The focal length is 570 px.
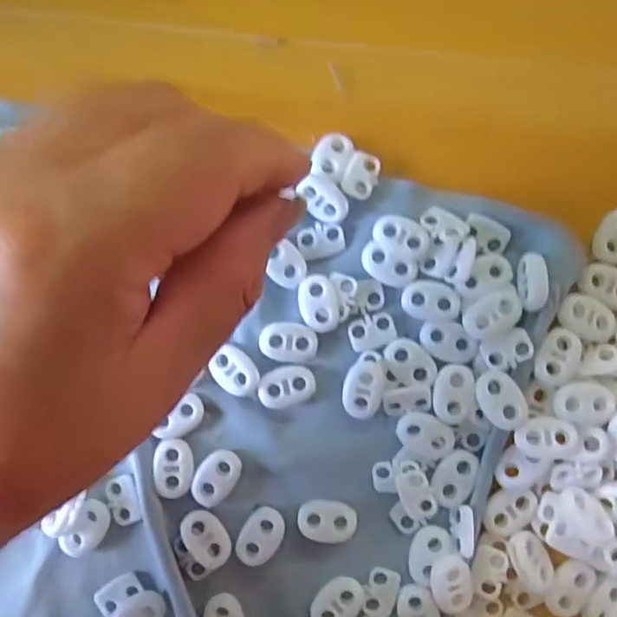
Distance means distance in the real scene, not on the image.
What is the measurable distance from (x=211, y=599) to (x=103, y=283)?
0.538 ft

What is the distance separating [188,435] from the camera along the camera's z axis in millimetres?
226

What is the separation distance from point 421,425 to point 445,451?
1.4cm

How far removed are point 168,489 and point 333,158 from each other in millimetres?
143

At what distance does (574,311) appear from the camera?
0.217m

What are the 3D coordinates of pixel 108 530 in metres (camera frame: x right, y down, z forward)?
(-0.078, 0.087, 0.223)

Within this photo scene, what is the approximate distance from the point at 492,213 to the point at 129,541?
192mm

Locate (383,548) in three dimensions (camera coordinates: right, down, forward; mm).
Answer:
(29, 93, 221)

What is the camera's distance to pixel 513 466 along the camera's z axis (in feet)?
0.709

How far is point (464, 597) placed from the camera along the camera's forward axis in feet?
0.689

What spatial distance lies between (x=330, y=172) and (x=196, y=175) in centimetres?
12.2

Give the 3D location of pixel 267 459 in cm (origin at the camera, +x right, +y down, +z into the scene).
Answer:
(-1.6, 5.9, 22.3)

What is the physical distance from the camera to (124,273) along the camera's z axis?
105 millimetres

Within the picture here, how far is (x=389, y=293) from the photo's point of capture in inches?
8.89

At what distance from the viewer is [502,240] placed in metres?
0.222

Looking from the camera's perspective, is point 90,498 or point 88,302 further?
point 90,498

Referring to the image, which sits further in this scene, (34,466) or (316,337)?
(316,337)

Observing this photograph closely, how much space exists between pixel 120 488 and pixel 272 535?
6.2cm

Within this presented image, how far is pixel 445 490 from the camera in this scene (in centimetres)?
21.9

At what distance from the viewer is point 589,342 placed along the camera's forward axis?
22.2cm
